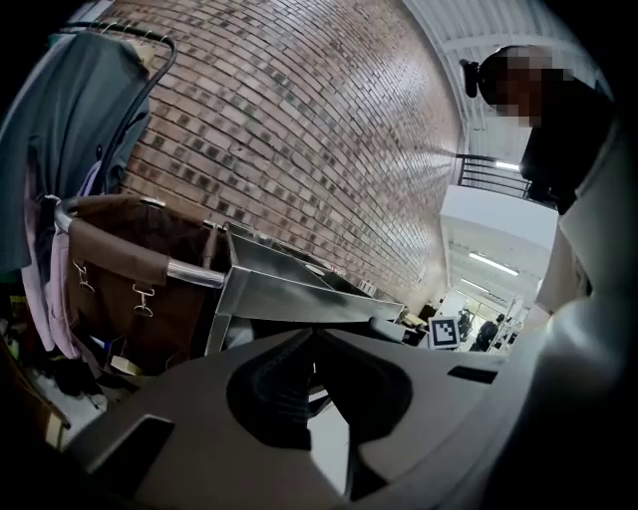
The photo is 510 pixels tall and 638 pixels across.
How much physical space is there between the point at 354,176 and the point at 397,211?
657 mm

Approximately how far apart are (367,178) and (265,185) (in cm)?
68.8

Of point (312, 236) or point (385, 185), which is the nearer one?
point (312, 236)

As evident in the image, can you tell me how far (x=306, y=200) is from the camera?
75.9 centimetres

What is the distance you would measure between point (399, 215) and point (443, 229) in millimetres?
2035

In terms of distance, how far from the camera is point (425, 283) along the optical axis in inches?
112.91

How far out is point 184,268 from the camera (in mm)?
153

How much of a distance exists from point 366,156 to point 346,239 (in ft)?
1.90

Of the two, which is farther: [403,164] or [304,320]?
[403,164]

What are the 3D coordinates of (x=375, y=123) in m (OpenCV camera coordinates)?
(0.411, -0.898, 0.816)

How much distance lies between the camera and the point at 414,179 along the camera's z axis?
1.29 metres

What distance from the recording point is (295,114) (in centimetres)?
56.3

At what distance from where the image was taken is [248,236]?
20.46 inches

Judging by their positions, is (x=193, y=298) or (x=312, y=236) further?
(x=312, y=236)

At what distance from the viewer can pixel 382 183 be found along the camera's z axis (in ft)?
3.42

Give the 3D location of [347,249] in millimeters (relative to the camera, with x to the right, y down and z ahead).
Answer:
(221, -15, 1053)

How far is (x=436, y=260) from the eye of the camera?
112.25 inches

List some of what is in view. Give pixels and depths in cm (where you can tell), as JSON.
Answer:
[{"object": "grey garment", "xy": [71, 120]}, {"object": "brown fabric bin", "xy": [131, 290]}, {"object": "cart", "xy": [290, 298], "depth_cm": 24.4}]
